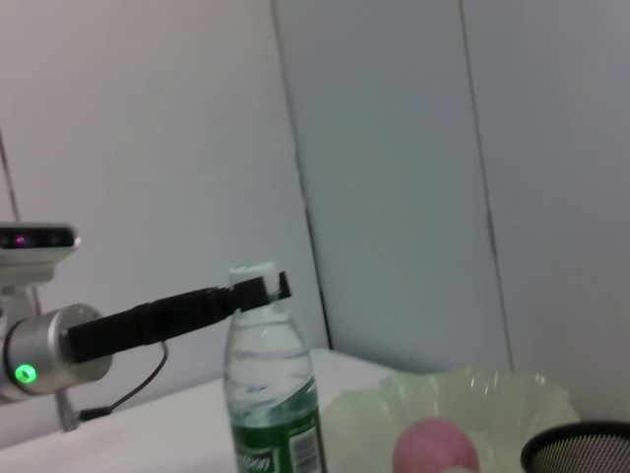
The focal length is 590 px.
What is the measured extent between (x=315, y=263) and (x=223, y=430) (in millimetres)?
332

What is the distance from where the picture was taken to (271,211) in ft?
2.941

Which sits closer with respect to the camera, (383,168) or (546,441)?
(546,441)

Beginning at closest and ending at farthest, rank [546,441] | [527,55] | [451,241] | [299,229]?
[546,441] < [527,55] < [451,241] < [299,229]

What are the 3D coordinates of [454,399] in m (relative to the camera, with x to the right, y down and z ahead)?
(0.128, 0.156, 0.580)

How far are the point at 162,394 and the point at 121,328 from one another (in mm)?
485

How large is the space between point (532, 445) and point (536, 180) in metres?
0.292

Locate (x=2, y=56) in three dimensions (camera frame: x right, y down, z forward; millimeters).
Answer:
(-385, -219, 725)

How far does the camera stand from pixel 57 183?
75.9 centimetres

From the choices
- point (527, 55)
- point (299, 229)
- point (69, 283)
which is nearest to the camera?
point (527, 55)

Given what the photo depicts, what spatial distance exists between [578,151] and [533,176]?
0.169ft

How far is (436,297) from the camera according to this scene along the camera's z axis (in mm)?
707

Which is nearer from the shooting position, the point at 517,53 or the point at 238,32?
the point at 517,53

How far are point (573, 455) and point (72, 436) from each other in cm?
60.8

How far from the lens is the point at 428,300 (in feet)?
2.368

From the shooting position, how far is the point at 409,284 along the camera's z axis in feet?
2.452

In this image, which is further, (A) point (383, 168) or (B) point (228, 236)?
(B) point (228, 236)

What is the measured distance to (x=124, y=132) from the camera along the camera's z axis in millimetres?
794

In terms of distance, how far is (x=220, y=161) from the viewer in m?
0.856

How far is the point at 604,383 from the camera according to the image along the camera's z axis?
53.7 centimetres

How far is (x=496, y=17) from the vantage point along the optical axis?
0.555 m

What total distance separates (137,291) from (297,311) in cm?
24.5

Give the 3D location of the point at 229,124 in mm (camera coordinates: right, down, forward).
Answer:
(-132, -163, 860)
